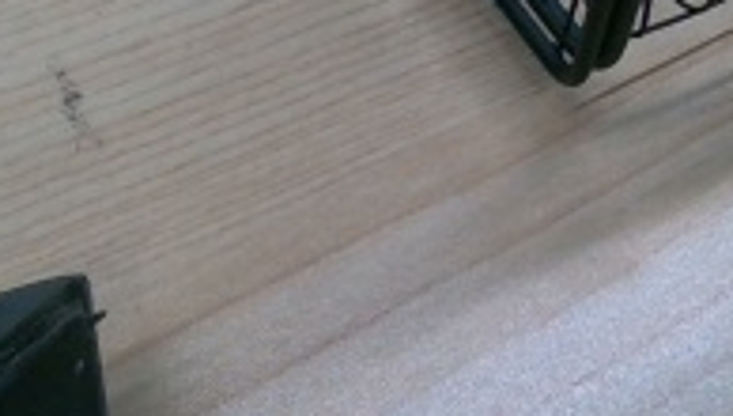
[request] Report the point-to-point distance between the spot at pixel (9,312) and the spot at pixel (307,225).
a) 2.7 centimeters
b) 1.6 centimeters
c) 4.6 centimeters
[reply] c) 4.6 centimeters
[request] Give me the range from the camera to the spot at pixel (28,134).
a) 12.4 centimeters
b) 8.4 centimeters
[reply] a) 12.4 centimeters
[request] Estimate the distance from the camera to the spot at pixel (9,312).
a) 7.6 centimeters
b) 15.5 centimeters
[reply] a) 7.6 centimeters
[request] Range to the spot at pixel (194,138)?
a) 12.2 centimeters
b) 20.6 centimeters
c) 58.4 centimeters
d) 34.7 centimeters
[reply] a) 12.2 centimeters
